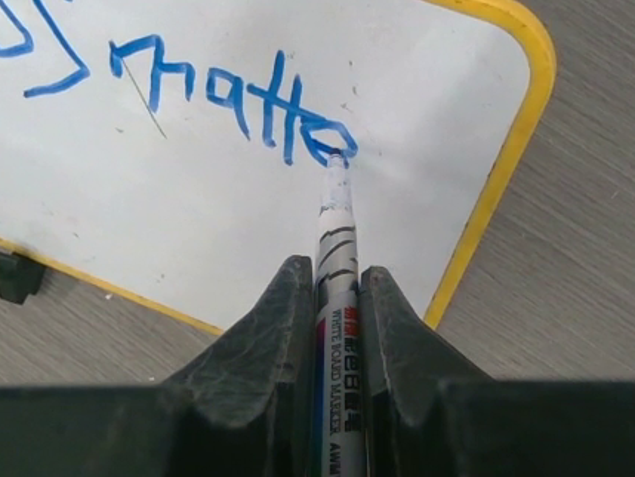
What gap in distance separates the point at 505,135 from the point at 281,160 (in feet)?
0.249

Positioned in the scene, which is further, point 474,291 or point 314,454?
point 474,291

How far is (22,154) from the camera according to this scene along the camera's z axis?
26.9 cm

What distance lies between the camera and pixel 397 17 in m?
0.159

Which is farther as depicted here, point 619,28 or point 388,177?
point 619,28

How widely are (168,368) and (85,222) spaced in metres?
0.096

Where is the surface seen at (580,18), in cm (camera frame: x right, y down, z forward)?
(14.0, -11.7, 32.6)

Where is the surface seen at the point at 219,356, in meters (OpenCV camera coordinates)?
(-0.014, 0.017, 0.093)

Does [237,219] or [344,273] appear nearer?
[344,273]

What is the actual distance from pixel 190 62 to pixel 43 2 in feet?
0.167

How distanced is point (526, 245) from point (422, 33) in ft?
0.635

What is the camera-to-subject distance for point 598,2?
32.5 cm

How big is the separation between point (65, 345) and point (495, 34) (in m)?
0.287

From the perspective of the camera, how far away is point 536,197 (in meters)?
0.327

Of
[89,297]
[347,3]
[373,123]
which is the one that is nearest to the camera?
[347,3]

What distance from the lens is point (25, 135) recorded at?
0.850 feet

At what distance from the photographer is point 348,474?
0.317 ft

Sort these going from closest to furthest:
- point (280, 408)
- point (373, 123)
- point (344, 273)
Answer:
point (280, 408) < point (344, 273) < point (373, 123)

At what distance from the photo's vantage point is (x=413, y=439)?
0.046 meters

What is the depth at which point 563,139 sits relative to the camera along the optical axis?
12.82 inches

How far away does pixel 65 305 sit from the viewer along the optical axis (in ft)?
1.158

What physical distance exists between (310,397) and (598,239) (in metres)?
0.261

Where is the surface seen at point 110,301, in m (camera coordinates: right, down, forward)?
(-0.110, 0.033, 0.350)
